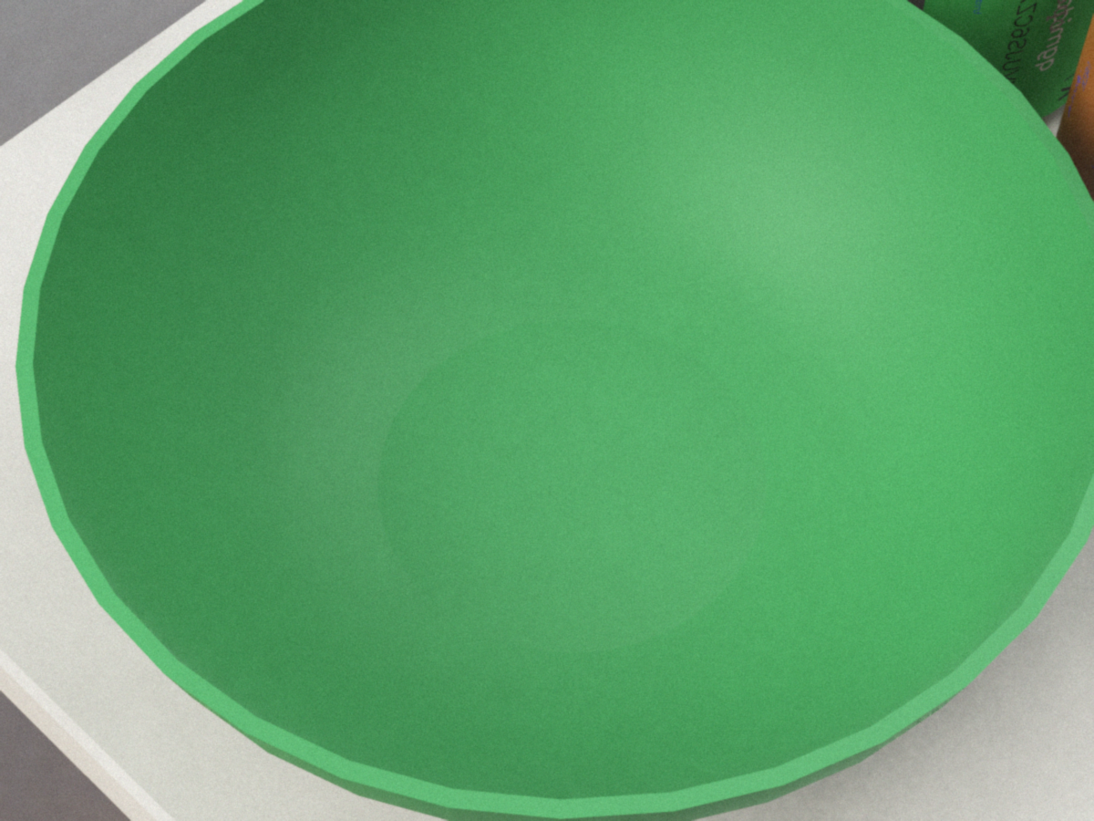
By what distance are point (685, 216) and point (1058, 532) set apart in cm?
12.6

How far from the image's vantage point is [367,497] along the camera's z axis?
1.284 feet

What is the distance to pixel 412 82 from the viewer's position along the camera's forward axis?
409 mm

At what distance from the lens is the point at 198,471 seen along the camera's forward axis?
374mm

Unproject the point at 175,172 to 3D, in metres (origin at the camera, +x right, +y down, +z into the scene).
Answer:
(-0.073, -0.047, 0.382)

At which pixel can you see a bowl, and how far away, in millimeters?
[567, 389], 406 millimeters

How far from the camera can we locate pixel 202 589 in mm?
354

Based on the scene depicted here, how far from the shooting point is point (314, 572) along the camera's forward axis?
37.7 cm

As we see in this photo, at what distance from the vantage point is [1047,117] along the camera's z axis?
45.1 cm

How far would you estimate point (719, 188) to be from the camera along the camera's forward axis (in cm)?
41.4

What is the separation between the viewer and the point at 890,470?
1.255 feet

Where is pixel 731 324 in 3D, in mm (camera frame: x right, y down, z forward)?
(39, -18, 412)

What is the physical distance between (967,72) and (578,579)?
0.123m

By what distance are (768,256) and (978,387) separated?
59mm

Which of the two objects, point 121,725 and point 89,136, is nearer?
point 121,725

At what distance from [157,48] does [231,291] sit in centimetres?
10.0

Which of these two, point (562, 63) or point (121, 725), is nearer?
point (121, 725)
